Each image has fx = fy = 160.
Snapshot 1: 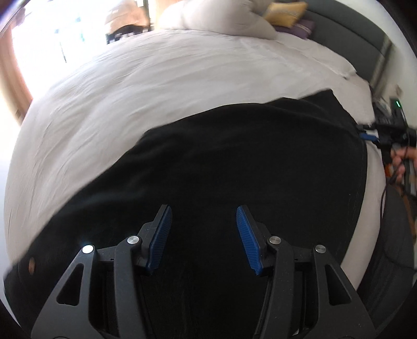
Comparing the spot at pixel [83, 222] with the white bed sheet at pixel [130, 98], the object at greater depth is the white bed sheet at pixel [130, 98].
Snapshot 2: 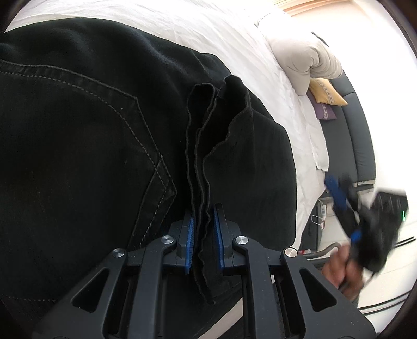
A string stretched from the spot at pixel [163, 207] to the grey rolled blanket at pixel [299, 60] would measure 105 centimeters.
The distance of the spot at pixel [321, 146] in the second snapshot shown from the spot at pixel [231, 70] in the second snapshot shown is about 123 centimeters.
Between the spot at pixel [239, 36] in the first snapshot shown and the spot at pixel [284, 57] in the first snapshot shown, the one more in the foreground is the spot at pixel [284, 57] in the first snapshot shown.
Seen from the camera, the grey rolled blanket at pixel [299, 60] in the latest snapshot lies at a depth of 67 centimeters.
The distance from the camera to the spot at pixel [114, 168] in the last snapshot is 8 centimeters.
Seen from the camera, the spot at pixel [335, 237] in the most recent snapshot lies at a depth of 135 centimeters.
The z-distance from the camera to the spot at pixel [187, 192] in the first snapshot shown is 15 centimeters.
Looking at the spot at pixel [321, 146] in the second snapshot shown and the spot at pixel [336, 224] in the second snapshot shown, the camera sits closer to the spot at pixel [321, 146] in the second snapshot shown.
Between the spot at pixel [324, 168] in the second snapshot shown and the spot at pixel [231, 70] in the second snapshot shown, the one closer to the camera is the spot at pixel [231, 70] in the second snapshot shown.
